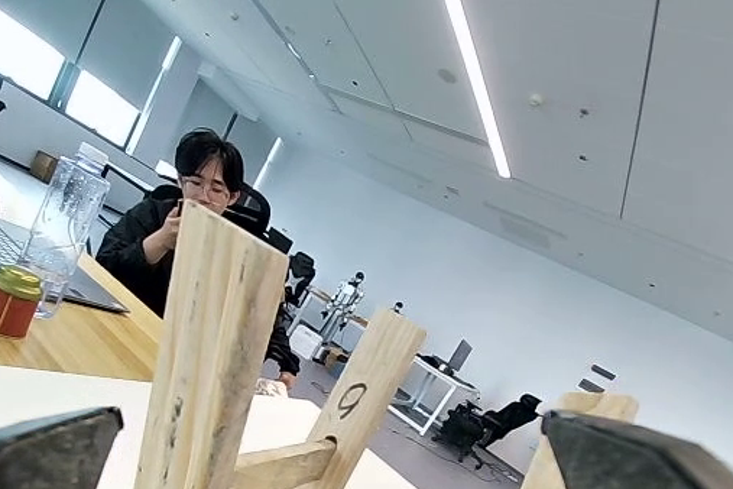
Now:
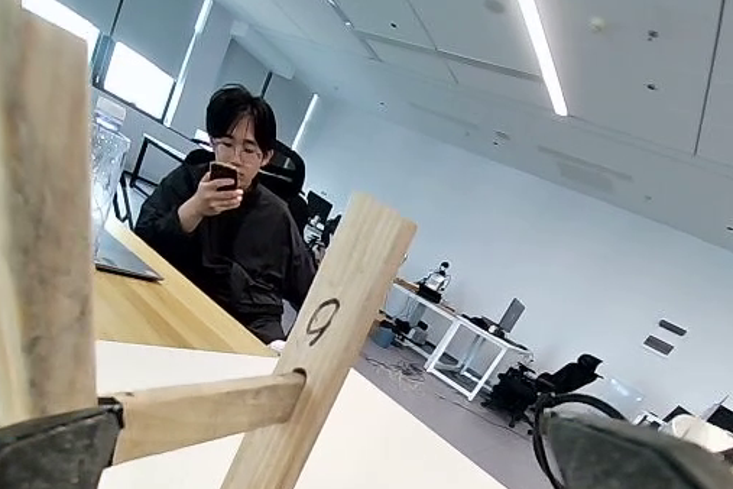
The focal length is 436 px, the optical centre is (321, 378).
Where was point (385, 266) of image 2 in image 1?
moved
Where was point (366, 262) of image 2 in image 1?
moved
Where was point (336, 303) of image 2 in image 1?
moved
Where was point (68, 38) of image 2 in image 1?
moved
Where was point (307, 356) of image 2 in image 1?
moved
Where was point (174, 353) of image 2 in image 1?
[144, 387]
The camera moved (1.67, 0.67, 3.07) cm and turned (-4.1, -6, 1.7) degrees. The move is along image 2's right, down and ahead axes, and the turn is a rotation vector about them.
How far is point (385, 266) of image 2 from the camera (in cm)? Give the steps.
In image 1: it moved, so can't triangulate
Estimated depth ≈ 18.1 cm
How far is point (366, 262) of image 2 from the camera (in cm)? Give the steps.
In image 1: it moved, so can't triangulate
Estimated depth ≈ 18.3 cm
